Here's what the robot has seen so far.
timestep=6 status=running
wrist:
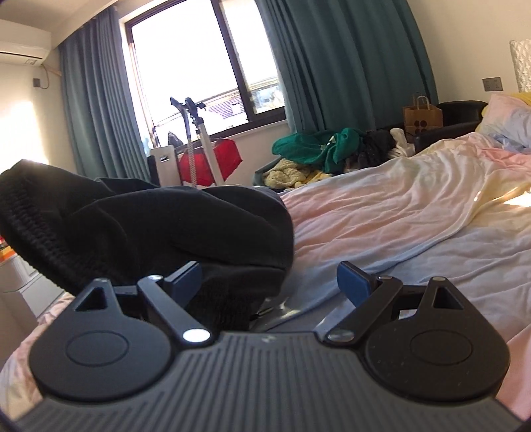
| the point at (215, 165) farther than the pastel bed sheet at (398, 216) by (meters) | 0.82 |
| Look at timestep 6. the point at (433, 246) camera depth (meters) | 0.32 |
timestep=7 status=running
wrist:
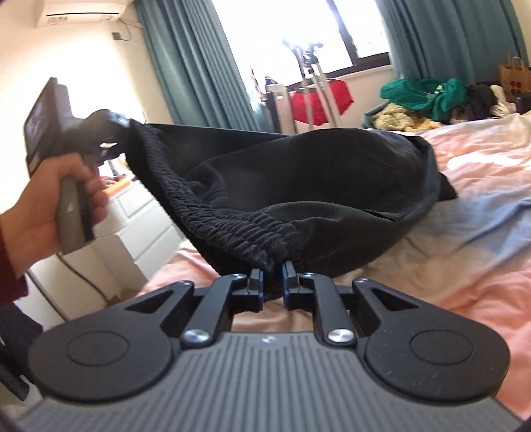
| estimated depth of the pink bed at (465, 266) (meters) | 0.23 |
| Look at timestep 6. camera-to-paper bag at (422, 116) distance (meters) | 1.40 |
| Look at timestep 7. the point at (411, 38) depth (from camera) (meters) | 1.19 |
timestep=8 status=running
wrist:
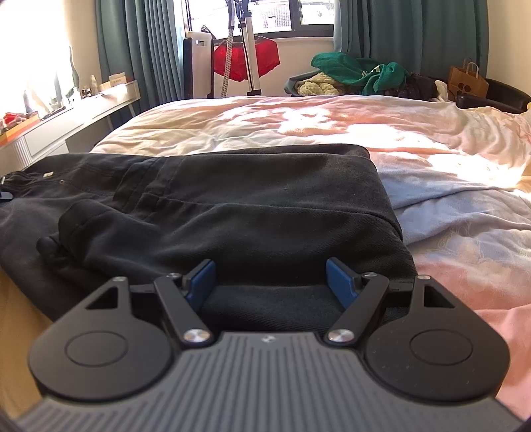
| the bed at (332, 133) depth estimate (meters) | 0.46 |
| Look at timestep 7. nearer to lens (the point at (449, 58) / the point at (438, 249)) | point at (438, 249) |
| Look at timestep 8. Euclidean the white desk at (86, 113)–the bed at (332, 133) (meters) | 1.45 |
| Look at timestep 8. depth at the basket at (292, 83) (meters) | 1.43 |
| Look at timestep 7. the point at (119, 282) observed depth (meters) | 1.36 |
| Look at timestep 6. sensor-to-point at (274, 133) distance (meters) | 1.81 |
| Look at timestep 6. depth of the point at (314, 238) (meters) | 0.47 |
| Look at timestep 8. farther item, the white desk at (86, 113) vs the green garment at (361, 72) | green garment |
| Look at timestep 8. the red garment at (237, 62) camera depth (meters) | 1.23 |
